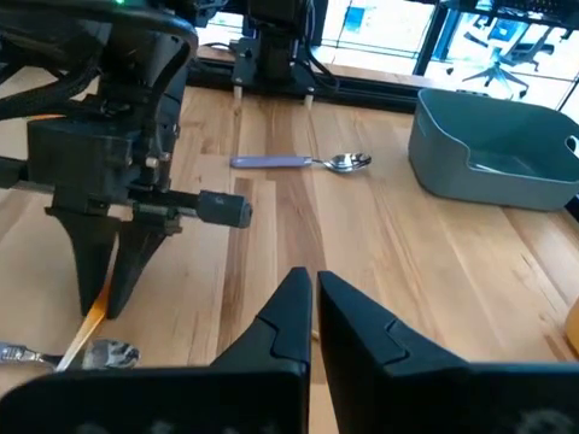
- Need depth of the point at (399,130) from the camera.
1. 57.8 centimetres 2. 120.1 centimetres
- 1.
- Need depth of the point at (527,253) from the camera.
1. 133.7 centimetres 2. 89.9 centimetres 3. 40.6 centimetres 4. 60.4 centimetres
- 3.
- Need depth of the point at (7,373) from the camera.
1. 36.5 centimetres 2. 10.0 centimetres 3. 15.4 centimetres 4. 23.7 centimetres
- 4.
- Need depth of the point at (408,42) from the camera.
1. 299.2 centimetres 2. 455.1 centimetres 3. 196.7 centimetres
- 1.
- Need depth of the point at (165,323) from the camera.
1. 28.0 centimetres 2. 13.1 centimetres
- 1.
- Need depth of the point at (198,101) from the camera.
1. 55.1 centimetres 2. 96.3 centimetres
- 1.
